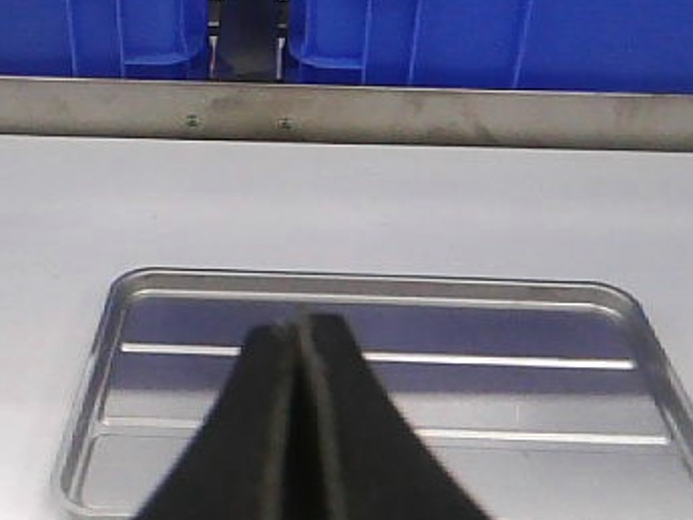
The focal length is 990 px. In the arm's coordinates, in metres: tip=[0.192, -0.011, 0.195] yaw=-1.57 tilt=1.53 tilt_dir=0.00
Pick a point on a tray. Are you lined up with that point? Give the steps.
Tray: pixel (507, 400)
Where the gripper would land, going straight down: below the picture
Error right in the picture ≈ 0.091 m
Error up in the picture ≈ 0.227 m
Picture right, in the arm's axes = (cos(yaw), sin(yaw)) = (cos(-1.57), sin(-1.57)) = (0.001, -1.000)
Picture up, in the arm's axes = (-sin(yaw), cos(yaw)) = (1.000, 0.001)
Move = error right * picture right + error up * picture up = 0.091 * (0.001, -1.000) + 0.227 * (1.000, 0.001) = (0.227, -0.091) m
Goal = tip + move = (0.192, -0.011) + (0.227, -0.091) = (0.419, -0.102) m
Length of the move = sqrt(0.227^2 + (-0.091)^2) = 0.245 m
Lined up (within 0.02 m)? 0.245 >= 0.02, so no
